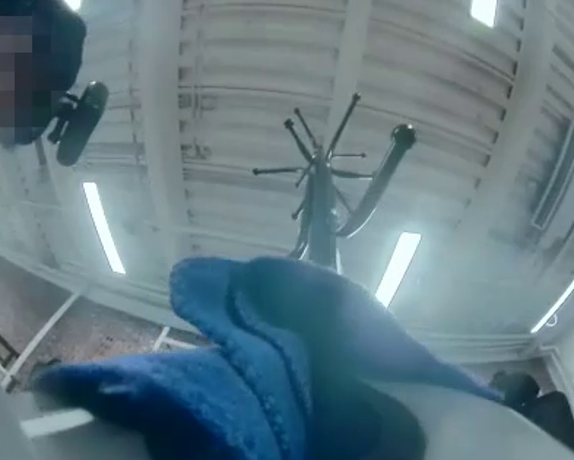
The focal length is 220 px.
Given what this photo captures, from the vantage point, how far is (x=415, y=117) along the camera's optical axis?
172.8 centimetres

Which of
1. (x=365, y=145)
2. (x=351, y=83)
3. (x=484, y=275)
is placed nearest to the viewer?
(x=351, y=83)

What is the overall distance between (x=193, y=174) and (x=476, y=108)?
9.693ft

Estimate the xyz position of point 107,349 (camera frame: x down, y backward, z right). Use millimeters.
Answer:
(1575, -2276, -2442)

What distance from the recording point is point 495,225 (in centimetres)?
206.0

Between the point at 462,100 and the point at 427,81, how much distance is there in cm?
39.4

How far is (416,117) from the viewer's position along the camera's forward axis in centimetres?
172.3

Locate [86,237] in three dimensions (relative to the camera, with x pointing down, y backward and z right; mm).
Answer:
(74, -2818, -3152)

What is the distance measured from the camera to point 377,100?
1718 millimetres

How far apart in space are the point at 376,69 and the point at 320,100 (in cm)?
55.0

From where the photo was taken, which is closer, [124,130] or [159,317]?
[124,130]

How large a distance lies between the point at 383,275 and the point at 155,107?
8.345ft

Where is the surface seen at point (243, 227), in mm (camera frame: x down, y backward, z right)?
(-37, -2591, -517)

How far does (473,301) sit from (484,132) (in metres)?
2.491

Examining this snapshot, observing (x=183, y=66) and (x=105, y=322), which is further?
(x=105, y=322)

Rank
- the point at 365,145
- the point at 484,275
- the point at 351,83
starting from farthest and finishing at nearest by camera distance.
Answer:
1. the point at 484,275
2. the point at 365,145
3. the point at 351,83

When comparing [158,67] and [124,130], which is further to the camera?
[124,130]

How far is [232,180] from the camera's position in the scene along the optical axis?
7.576 feet

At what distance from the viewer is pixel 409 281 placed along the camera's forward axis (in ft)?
8.621

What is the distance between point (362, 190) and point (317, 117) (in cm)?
84.1

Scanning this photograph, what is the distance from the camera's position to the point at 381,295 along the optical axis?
202.8 cm

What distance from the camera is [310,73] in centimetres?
169.7

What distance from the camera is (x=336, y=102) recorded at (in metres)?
1.609
